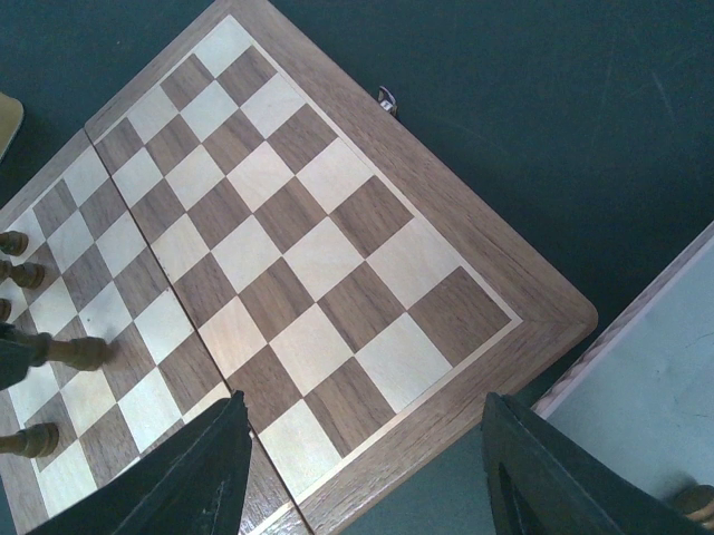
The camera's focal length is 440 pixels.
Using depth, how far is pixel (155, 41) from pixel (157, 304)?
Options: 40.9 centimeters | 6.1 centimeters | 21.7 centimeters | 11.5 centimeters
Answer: 21.7 centimeters
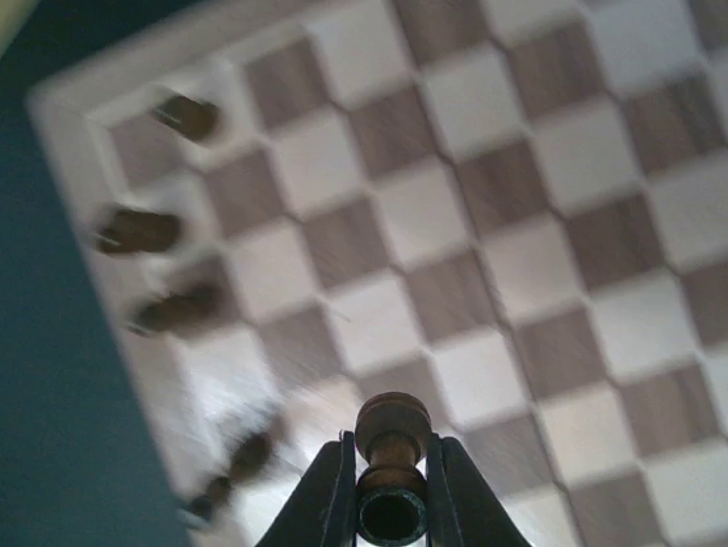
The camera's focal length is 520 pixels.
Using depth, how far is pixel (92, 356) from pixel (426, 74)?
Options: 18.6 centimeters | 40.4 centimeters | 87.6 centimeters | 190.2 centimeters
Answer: 18.6 centimeters
